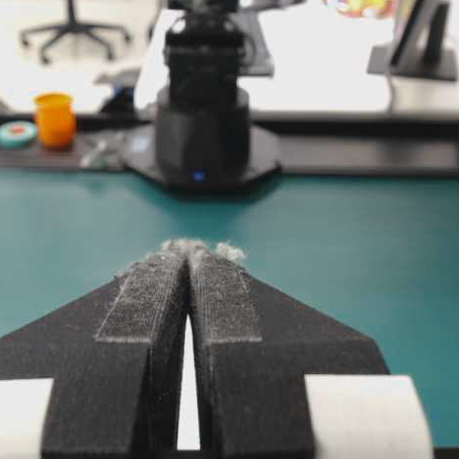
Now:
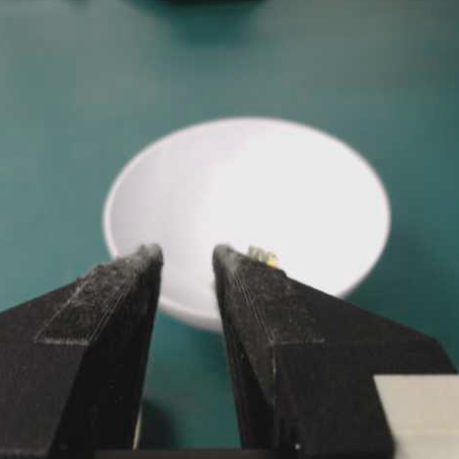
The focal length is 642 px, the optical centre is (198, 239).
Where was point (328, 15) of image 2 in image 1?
[304, 221]
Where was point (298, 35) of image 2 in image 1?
[278, 236]
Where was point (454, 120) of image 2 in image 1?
[404, 322]
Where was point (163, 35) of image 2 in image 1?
[165, 225]
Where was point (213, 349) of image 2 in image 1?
out of view
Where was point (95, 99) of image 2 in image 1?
[102, 275]
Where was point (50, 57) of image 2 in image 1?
[67, 235]
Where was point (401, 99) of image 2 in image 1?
[361, 299]
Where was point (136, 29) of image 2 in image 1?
[142, 217]
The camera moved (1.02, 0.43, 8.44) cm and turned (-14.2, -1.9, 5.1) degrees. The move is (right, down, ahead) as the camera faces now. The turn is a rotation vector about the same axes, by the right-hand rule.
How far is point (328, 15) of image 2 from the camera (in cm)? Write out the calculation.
Match in image 1: (304, 221)
Lens distortion: small
With the camera's turn undone = (304, 221) rotated by (14.2, 1.9, -5.1) degrees = (321, 46)
Disparity in y = 46 - 15 = 31 px
Pixels from centre = 46 - 239 = -193 px
Depth = (focal length × move down - pixels from centre × move ahead) / disparity = (642 × 0.43 - (-193) × 8.44) / 31 = (276.06 - (-1628.92)) / 31 = 1904.98 / 31 = 61.5 cm
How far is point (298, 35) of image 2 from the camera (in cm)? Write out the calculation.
Match in image 1: (278, 236)
Lens distortion: small
With the camera's turn undone = (278, 236) rotated by (14.2, 1.9, -5.1) degrees = (295, 65)
Disparity in y = 65 - 35 = 30 px
Pixels from centre = 65 - 239 = -174 px
Depth = (focal length × move down - pixels from centre × move ahead) / disparity = (642 × 0.43 - (-174) × 8.44) / 30 = (276.06 - (-1468.56)) / 30 = 1744.62 / 30 = 58.2 cm
